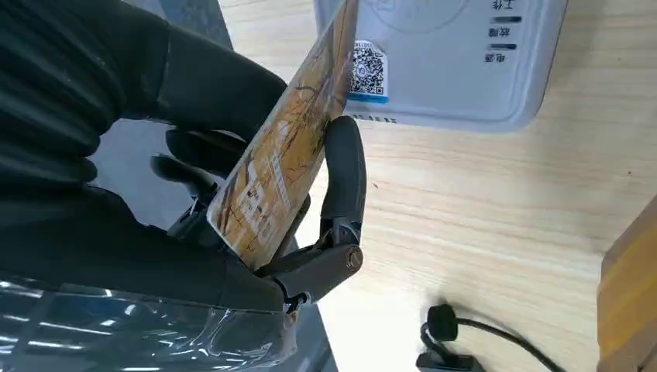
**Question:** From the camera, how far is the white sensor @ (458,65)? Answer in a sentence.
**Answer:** In camera coordinates, the white sensor @ (458,65) has a depth of 142 millimetres.

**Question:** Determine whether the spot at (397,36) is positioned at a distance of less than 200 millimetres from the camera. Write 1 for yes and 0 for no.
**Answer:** 1

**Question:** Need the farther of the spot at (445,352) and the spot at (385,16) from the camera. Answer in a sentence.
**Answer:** Looking at the spot at (445,352) and the spot at (385,16), the one further back is the spot at (445,352).

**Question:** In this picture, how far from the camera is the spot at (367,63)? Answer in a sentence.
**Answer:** The camera sees the spot at (367,63) at a depth of 161 millimetres.

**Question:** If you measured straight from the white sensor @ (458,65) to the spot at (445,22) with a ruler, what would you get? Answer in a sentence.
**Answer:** Measured point to point, the white sensor @ (458,65) and the spot at (445,22) are 18 millimetres apart.

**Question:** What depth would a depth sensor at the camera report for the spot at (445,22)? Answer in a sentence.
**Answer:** The spot at (445,22) lies at roughly 135 millimetres from the camera.

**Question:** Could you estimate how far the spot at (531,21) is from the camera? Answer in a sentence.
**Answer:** The estimated depth of the spot at (531,21) from the camera is 121 millimetres.

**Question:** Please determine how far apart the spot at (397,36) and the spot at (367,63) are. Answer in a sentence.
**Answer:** The segment joining the spot at (397,36) and the spot at (367,63) has a length of 19 millimetres.

